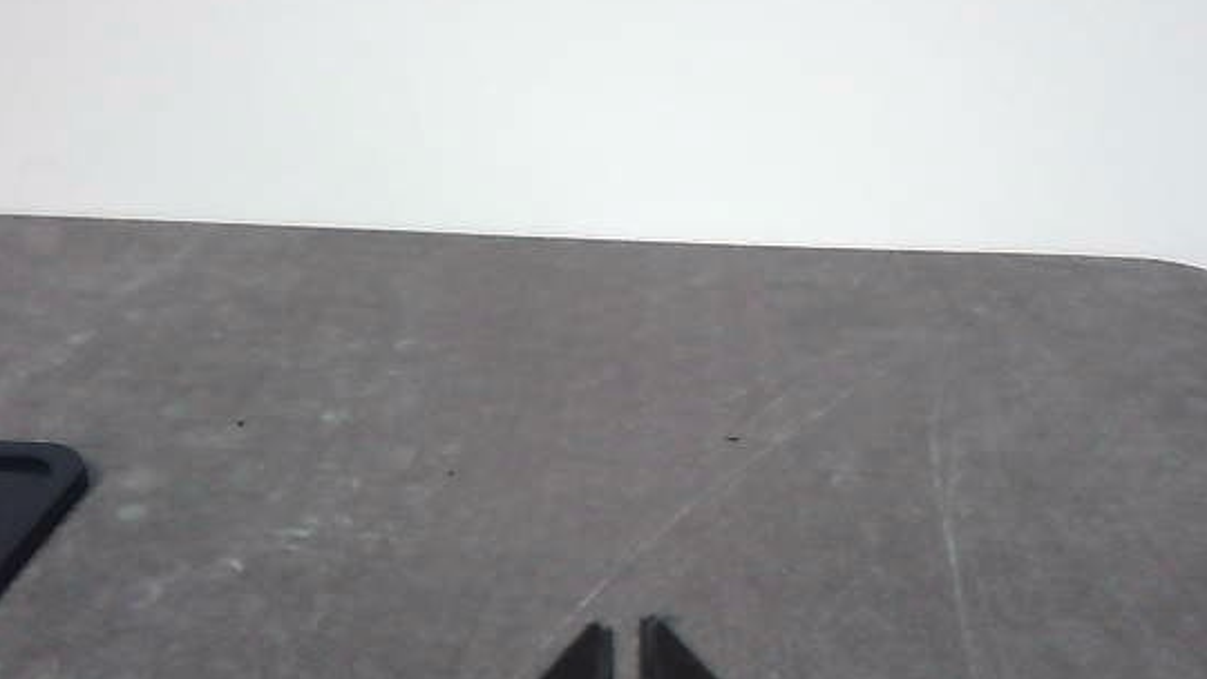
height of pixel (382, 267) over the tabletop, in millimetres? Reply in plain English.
Relative to the tabletop, the height of pixel (382, 267) is 0 mm.
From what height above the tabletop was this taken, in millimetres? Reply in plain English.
The lens's height over the tabletop is 227 mm.
